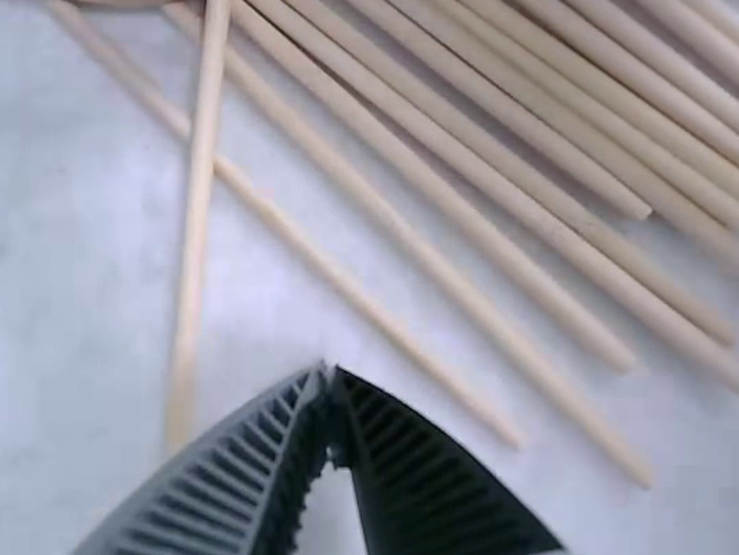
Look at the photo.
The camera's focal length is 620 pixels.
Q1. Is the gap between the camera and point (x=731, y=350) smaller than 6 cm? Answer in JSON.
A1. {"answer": false}

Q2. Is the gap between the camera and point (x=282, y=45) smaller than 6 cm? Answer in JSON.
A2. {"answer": false}

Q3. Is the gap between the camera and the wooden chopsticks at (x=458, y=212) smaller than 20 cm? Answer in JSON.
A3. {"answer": true}

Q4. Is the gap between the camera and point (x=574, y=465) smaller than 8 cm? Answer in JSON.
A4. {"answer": false}

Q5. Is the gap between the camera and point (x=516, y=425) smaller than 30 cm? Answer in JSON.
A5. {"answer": true}

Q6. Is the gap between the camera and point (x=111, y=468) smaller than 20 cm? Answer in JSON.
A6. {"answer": true}

